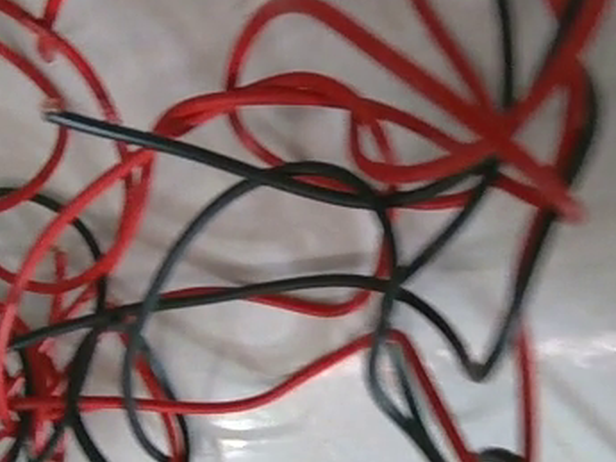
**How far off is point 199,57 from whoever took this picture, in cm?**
roughly 17.4 cm

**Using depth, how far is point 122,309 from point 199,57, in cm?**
roughly 7.1 cm

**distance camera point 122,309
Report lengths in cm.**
roughly 19.2 cm

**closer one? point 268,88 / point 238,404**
point 268,88

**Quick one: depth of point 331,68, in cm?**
roughly 16.1 cm

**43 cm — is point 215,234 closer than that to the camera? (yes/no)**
yes

